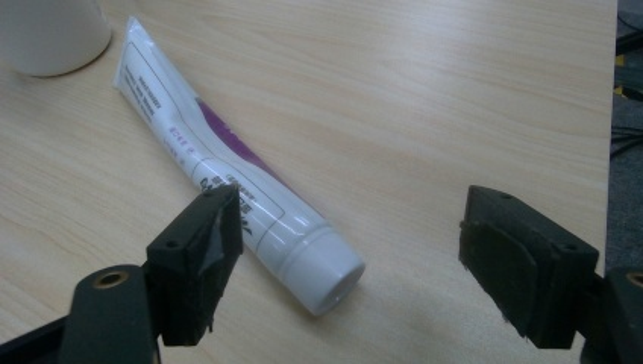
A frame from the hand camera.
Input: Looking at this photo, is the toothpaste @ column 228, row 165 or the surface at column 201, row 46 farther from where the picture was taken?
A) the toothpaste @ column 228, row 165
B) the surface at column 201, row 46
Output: B
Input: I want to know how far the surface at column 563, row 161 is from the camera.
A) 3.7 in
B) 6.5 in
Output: B
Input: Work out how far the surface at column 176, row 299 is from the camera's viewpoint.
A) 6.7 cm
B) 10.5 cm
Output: A
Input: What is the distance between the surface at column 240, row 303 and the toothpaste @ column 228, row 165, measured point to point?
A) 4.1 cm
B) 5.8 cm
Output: B
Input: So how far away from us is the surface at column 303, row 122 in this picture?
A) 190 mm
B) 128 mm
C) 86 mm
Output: A
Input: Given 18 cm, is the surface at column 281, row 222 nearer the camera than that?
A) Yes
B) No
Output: A
